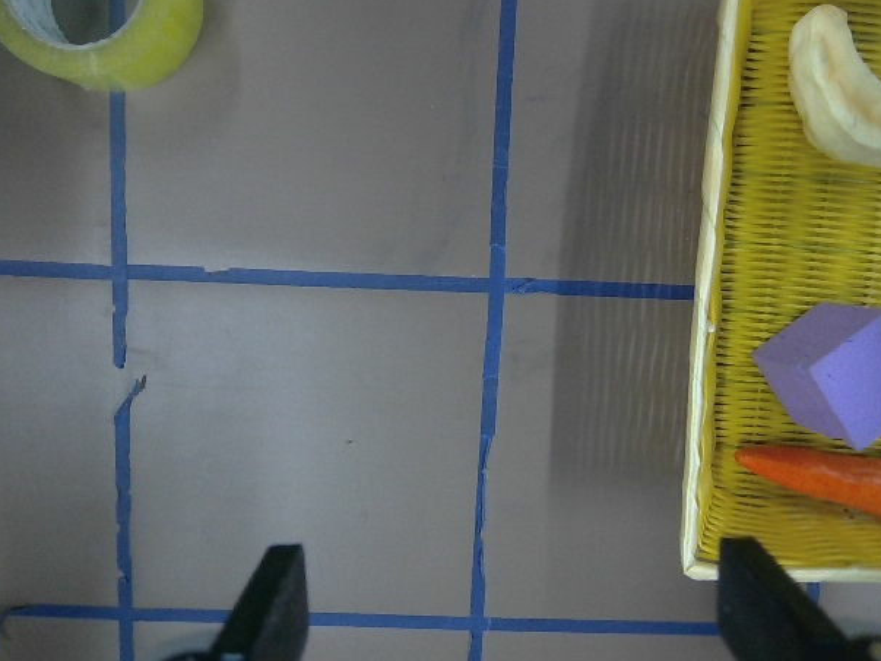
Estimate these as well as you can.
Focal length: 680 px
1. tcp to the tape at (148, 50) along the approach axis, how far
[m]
Still 0.241 meters.
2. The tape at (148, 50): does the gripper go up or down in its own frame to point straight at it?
It's up in the gripper's frame.
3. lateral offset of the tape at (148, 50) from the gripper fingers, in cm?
About 18.9 centimeters to the left.
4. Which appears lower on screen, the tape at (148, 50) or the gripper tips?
The gripper tips are lower in the shot.
